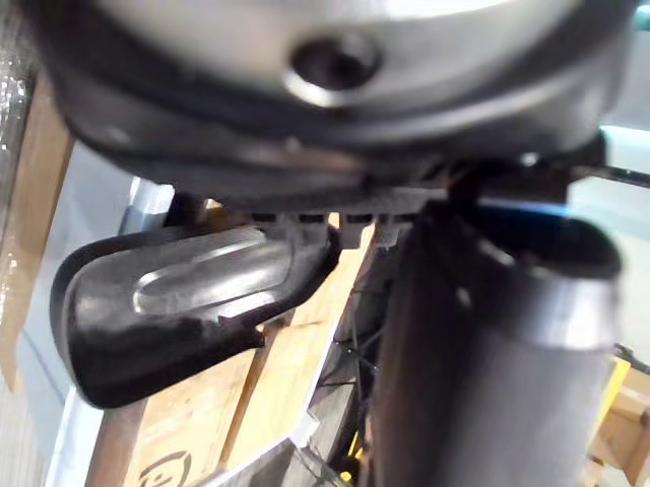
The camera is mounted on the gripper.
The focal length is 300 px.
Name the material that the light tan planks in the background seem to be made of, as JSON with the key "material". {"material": "wood"}
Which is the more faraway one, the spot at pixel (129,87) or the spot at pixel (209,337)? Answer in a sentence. For the spot at pixel (129,87) versus the spot at pixel (209,337), the deeper object is the spot at pixel (209,337).
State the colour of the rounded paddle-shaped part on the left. Black
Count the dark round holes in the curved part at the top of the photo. There is one dark round hole in the curved part at the top.
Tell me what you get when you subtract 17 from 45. Subtracting 17 from 45 gives 28.
